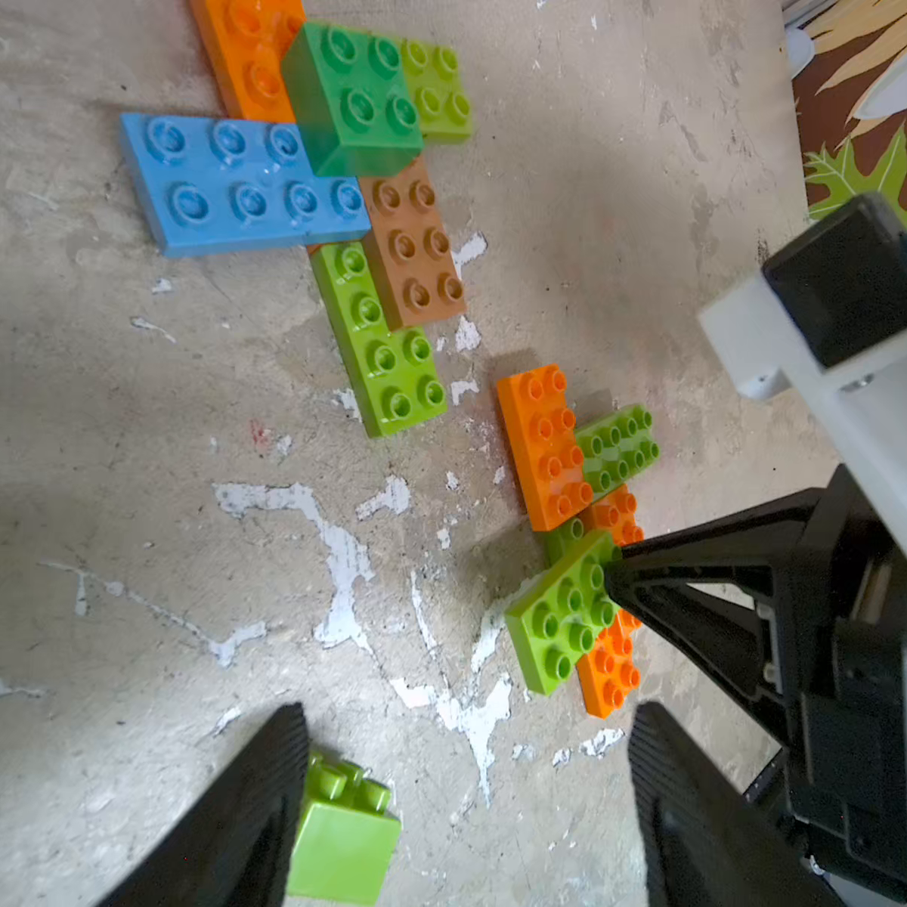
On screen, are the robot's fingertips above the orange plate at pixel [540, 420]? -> No.
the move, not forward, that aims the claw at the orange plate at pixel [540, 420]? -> Right 27 mm, up 1 mm.
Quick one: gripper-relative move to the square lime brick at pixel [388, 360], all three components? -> Left 31 mm, up 32 mm, forward 110 mm.
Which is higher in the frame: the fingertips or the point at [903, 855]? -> The fingertips.
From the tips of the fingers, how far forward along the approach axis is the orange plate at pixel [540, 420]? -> 131 mm.
